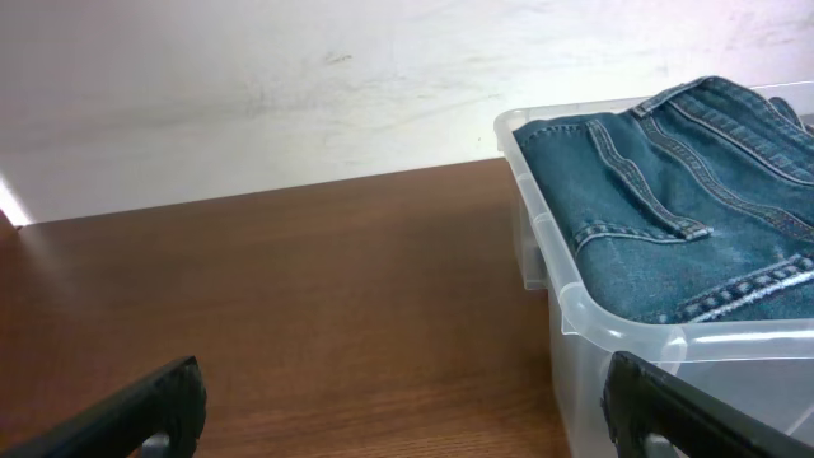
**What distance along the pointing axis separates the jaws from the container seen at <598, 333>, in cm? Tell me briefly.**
5.1 cm or so.

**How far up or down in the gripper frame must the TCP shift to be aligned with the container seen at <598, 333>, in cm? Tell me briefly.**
You'd move 3.1 cm down.

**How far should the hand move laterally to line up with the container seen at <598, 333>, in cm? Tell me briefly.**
Something like 7.2 cm to the right.

